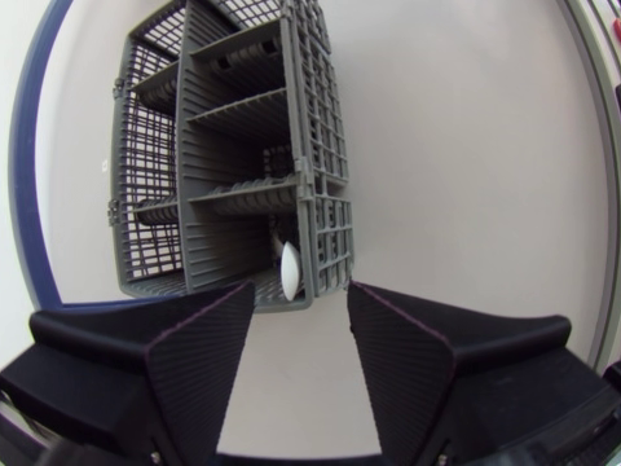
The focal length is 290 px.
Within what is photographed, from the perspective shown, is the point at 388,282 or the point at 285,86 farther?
the point at 388,282

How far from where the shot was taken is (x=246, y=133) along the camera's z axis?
0.194 m

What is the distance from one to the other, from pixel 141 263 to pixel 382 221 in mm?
191

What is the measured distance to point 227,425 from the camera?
308mm

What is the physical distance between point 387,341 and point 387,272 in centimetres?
16.8

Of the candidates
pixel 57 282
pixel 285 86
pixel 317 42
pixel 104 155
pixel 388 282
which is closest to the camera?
pixel 317 42

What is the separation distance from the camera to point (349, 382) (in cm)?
25.1

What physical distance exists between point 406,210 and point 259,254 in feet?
0.400

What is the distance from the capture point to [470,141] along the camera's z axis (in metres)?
0.204

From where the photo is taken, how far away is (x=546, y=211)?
185 mm

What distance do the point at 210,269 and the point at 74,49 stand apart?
729mm

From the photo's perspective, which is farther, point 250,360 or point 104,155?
point 104,155

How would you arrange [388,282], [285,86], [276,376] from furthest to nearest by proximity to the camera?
[276,376] > [388,282] > [285,86]

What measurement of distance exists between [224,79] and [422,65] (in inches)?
6.52

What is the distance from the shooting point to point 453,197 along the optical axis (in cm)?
21.3

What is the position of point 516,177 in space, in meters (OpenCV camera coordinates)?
(0.168, -0.041, 0.193)

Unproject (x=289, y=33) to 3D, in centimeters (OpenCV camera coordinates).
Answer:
(-1.1, -10.6, 12.9)

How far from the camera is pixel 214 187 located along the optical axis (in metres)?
0.181

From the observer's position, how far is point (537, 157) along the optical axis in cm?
18.4

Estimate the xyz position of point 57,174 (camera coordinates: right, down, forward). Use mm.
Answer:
(-524, -111, 432)

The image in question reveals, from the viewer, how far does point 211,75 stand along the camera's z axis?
0.178m

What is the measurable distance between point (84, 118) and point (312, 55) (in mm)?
478

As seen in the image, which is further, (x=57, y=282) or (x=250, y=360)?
(x=57, y=282)
